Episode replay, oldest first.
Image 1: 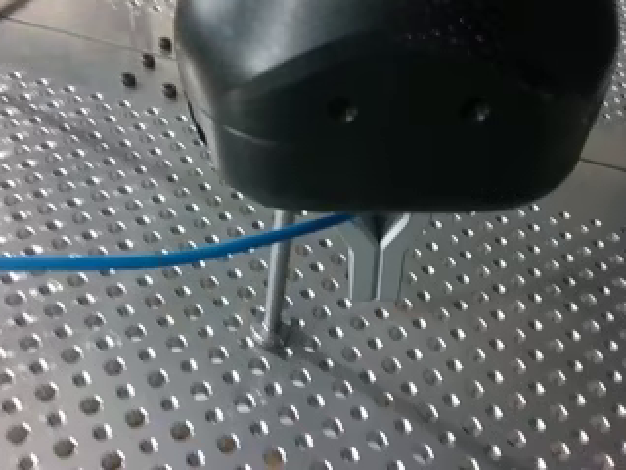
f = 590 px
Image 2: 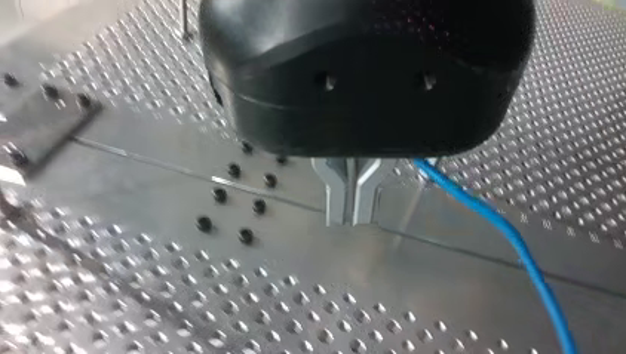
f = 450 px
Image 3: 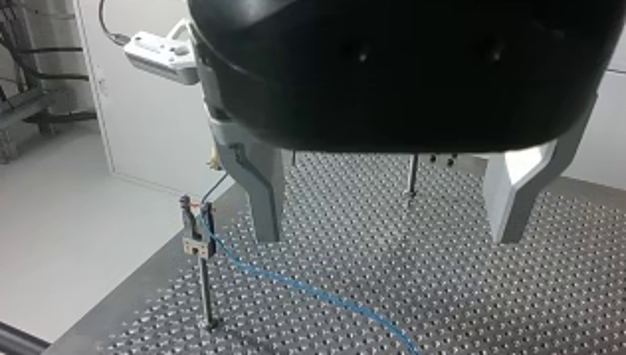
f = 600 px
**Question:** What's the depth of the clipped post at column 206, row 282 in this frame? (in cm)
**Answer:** Around 64.6 cm

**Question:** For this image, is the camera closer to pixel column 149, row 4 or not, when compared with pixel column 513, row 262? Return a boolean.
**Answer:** False

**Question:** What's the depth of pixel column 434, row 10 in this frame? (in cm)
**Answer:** Around 7.6 cm

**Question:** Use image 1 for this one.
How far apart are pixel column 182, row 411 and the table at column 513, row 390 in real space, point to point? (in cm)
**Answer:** Around 15.1 cm

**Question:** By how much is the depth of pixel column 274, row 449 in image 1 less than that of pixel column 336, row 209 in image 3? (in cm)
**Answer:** 62.8 cm

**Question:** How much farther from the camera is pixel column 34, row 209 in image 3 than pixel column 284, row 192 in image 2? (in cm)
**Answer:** 169.9 cm

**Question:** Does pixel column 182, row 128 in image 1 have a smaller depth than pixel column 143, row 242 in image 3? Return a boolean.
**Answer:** True

